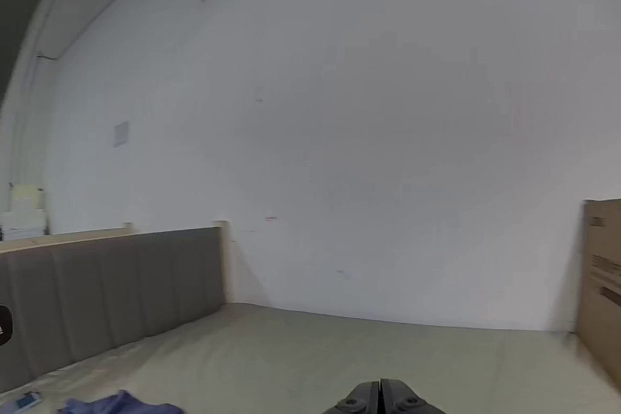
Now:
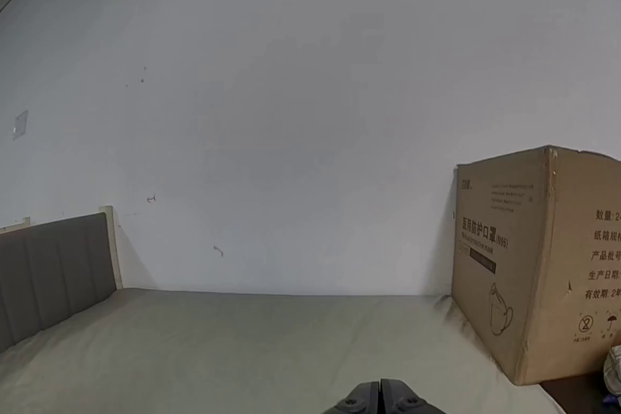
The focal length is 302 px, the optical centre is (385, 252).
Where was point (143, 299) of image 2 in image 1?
[258, 316]
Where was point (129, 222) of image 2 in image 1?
[245, 238]
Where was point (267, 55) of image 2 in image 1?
[396, 83]
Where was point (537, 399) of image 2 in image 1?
out of view
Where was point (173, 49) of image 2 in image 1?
[293, 71]
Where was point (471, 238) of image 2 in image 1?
[604, 276]
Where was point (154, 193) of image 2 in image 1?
[275, 213]
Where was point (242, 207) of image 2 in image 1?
[372, 234]
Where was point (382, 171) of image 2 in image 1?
[515, 204]
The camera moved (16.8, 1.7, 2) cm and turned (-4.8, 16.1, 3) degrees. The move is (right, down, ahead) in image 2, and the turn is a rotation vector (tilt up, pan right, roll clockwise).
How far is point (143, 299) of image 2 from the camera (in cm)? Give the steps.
Same point in image 1: (258, 316)
Lens distortion: too large to triangulate
Depth by eye ≈ 94.6 cm
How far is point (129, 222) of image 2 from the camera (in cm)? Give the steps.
Same point in image 1: (245, 238)
Lens distortion: too large to triangulate
Depth by eye ≈ 103.6 cm
